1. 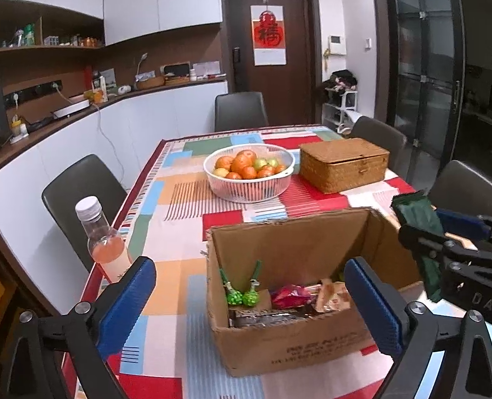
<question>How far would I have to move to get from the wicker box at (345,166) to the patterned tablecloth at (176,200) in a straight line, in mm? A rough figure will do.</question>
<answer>471 mm</answer>
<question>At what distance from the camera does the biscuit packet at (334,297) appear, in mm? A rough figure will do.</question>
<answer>301 mm</answer>
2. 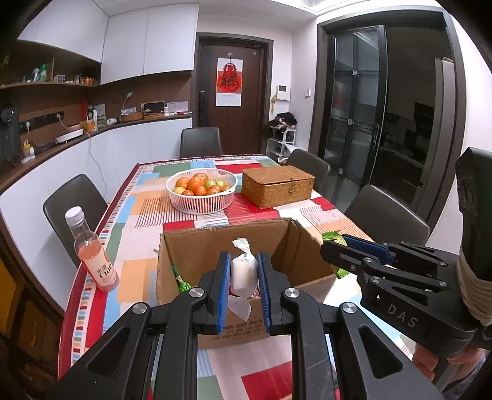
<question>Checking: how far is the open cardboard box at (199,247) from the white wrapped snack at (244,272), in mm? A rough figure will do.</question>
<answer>209 mm</answer>
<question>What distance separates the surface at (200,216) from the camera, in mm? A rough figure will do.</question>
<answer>593 mm</answer>
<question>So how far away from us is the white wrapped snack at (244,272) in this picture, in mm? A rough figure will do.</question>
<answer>118 mm</answer>
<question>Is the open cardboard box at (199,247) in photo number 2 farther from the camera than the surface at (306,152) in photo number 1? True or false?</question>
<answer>false</answer>
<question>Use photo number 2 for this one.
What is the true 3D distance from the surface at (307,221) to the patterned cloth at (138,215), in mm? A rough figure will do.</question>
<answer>566 mm</answer>
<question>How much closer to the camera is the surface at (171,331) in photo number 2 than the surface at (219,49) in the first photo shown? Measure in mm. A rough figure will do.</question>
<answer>1799 mm</answer>
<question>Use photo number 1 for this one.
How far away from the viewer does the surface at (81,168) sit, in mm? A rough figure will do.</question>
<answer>746 mm</answer>
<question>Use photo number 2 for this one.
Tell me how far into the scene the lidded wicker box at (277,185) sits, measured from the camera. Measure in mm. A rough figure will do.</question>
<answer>626 mm</answer>
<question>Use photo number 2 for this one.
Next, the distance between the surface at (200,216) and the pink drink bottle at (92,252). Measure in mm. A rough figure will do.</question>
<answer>363 mm</answer>
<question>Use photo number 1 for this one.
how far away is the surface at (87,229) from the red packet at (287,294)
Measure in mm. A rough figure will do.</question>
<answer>304 mm</answer>
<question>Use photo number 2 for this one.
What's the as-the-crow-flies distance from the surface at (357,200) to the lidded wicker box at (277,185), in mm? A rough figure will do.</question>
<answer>372 mm</answer>
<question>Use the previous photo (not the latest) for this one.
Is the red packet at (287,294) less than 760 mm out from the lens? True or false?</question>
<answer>true</answer>
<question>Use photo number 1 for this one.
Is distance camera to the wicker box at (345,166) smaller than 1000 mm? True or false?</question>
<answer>true</answer>
